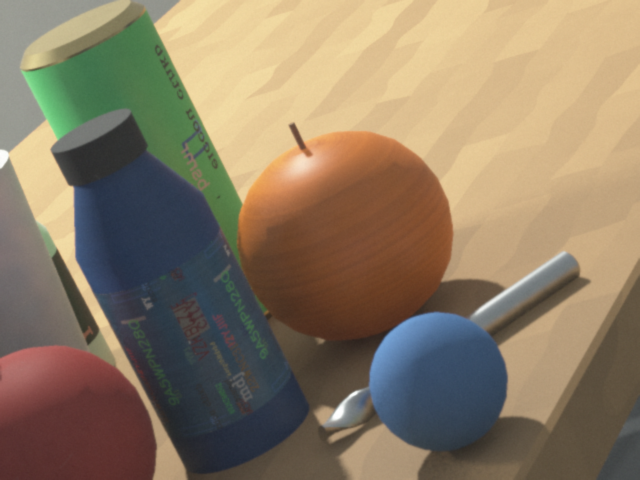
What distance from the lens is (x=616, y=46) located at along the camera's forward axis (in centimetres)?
104.4

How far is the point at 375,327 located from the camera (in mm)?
831

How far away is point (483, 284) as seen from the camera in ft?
2.781

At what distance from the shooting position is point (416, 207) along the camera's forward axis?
81.9 centimetres

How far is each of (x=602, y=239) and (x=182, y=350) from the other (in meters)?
0.161

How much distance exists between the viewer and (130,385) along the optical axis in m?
0.781

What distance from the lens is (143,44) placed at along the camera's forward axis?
2.889 feet

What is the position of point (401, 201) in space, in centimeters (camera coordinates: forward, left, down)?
(81.6, -2.8, -1.3)

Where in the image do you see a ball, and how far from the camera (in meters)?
(438, 382), 0.703 meters

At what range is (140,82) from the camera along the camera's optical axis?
878 millimetres

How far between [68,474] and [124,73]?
0.614 feet

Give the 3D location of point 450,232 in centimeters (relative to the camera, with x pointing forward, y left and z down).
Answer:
(83.8, -4.7, -0.3)

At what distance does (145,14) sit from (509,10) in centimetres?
33.9

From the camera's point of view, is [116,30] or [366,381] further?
[116,30]

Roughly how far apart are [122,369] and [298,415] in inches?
6.14

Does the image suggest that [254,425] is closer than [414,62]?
Yes

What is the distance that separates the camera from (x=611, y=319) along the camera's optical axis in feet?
2.528
